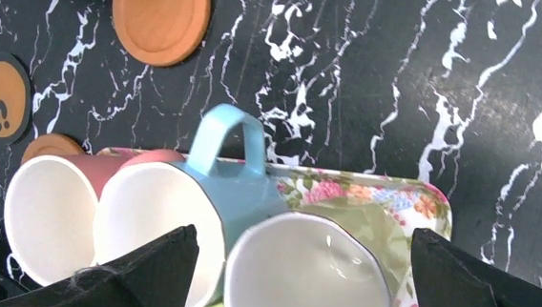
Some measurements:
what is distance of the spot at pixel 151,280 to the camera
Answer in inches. 4.3 inches or so.
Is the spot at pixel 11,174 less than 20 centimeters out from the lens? No
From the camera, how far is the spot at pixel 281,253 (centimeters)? Its depth is about 20.2 centimeters.
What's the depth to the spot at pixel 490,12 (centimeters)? The depth is 24.6 centimeters.
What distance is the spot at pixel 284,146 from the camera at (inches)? Estimated at 12.3 inches.
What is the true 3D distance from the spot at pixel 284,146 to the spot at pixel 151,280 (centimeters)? It's about 20.9 centimeters.
